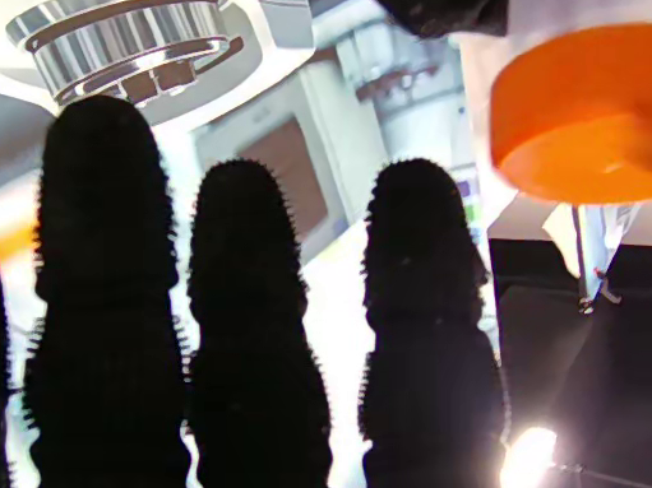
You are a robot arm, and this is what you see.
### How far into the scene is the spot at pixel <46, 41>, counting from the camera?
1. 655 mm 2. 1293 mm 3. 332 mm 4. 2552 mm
1.

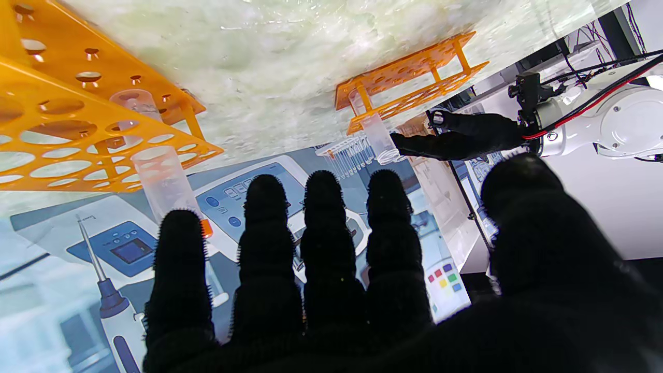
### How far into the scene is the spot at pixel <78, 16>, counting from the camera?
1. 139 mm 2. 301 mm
1.

